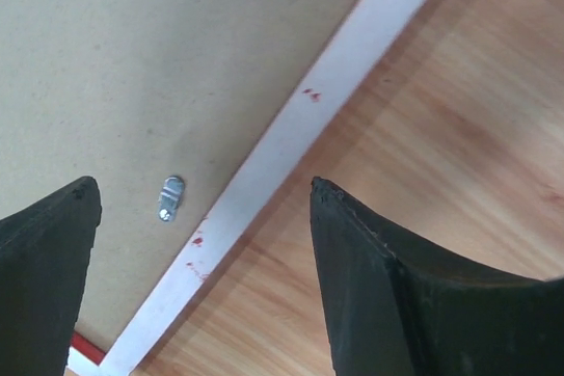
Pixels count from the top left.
Taken left-right from the claw, the small metal clip at (173, 186) is located 1.2 cm to the left.
The range from the camera to the small metal clip at (173, 186) is 18.6 cm.
